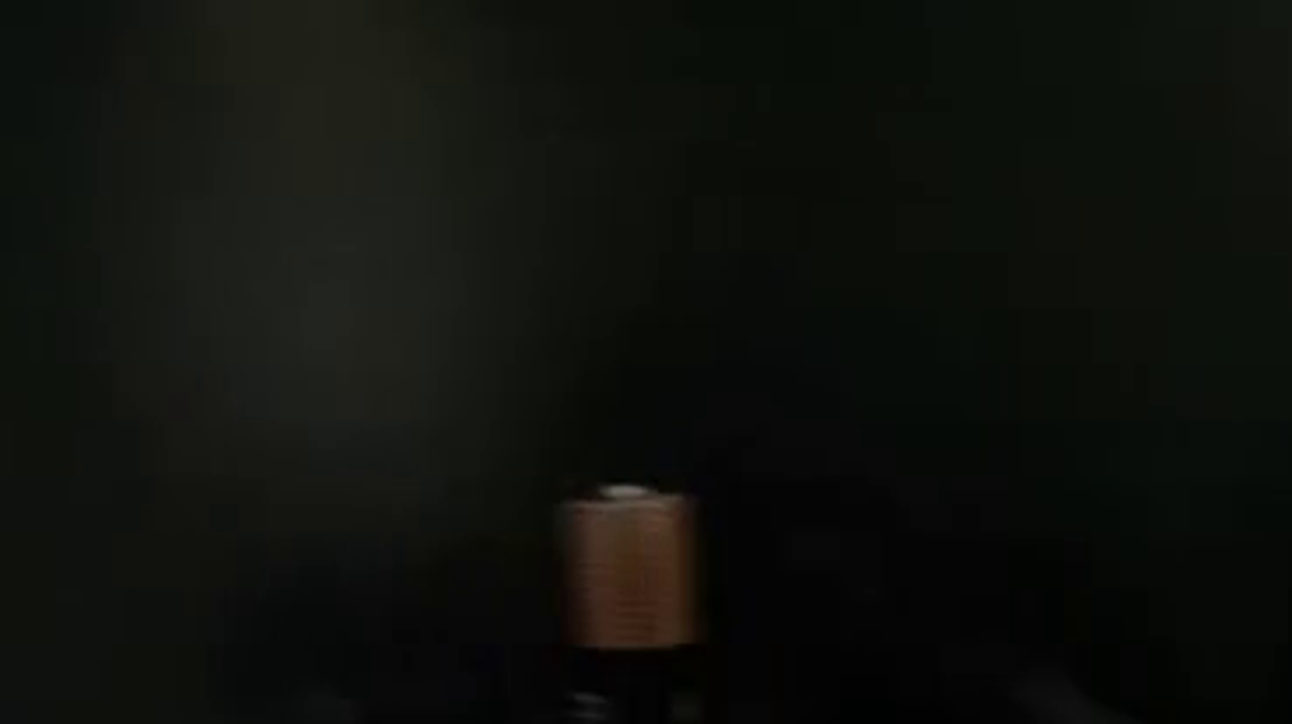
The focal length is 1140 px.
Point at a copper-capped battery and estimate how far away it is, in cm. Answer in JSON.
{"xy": [631, 571], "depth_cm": 12.8}
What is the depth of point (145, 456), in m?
0.143
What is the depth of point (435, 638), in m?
0.138
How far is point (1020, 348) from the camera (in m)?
0.133
